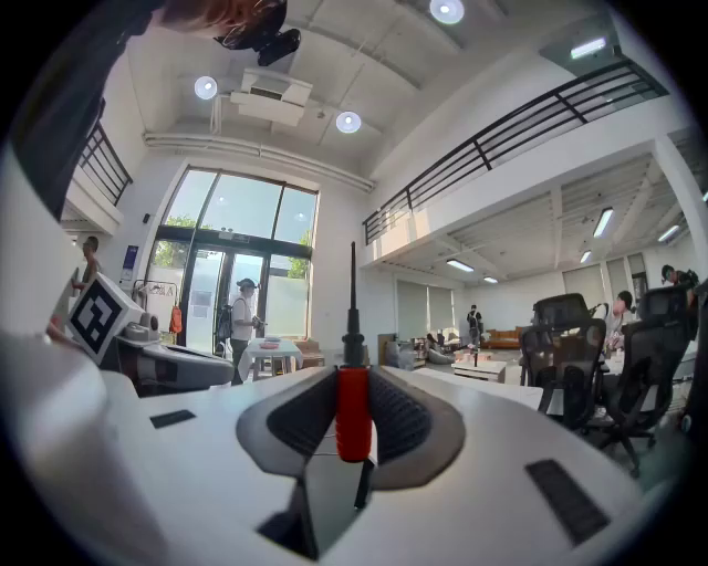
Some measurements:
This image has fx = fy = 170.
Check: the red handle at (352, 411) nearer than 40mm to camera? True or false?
False.
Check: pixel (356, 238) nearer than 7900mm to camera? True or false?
True.
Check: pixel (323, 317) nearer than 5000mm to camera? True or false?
True.
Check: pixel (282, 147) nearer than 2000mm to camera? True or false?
False.
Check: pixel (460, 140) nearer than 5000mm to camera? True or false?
True.
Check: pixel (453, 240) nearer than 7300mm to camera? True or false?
True.
